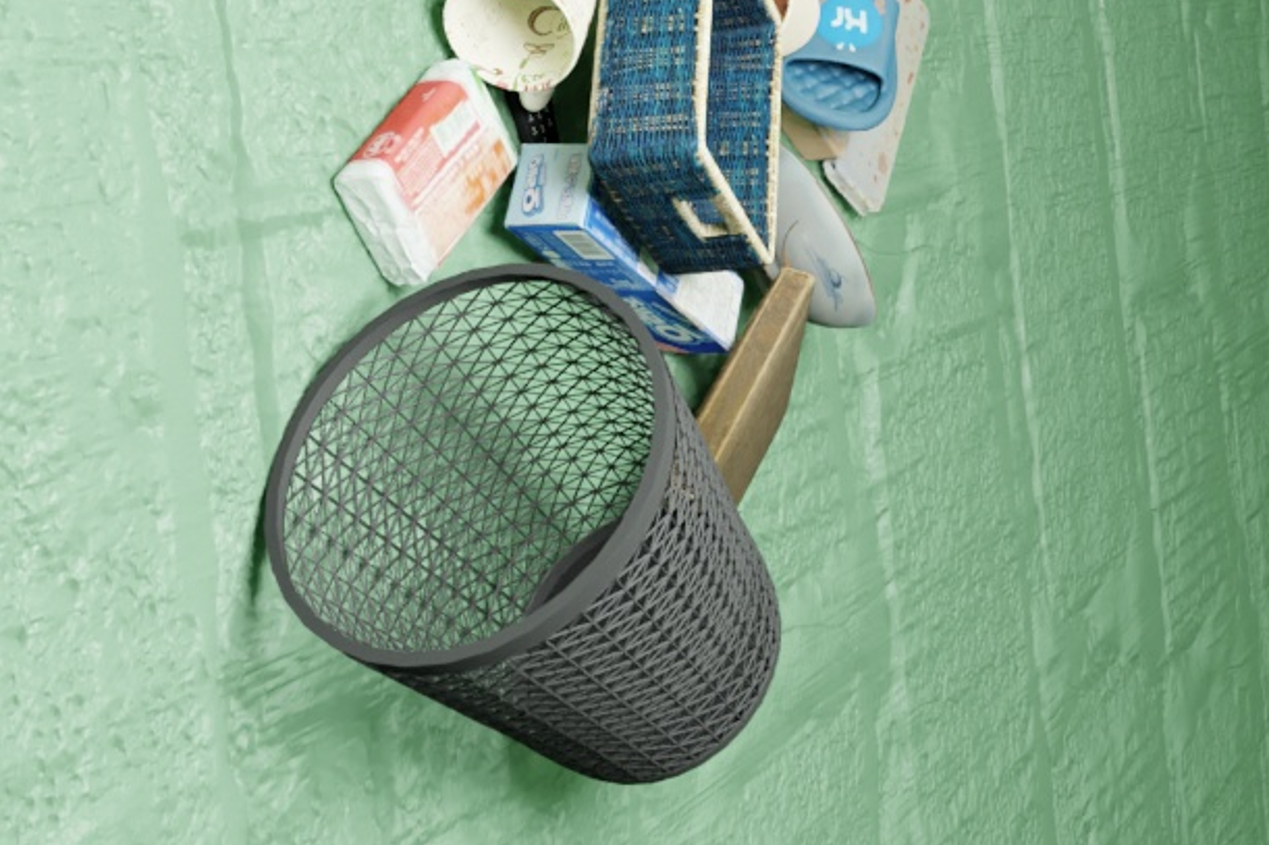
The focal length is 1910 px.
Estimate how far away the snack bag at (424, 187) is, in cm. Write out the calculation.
Opposite edges: (491, 94), (364, 245)
True span ≈ 11.0 cm
Span in the image = sqrt((491 - 364)^2 + (245 - 94)^2) = 197 px
Distance from the camera = focal length * true span / span in the image = 1910 * 11.0 / 197 = 106.6 cm
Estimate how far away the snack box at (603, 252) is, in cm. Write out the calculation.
Opposite edges: (515, 165), (736, 335)
True span ≈ 17.4 cm
Span in the image = sqrt((736 - 515)^2 + (335 - 165)^2) = 279 px
Distance from the camera = focal length * true span / span in the image = 1910 * 17.4 / 279 = 119.1 cm
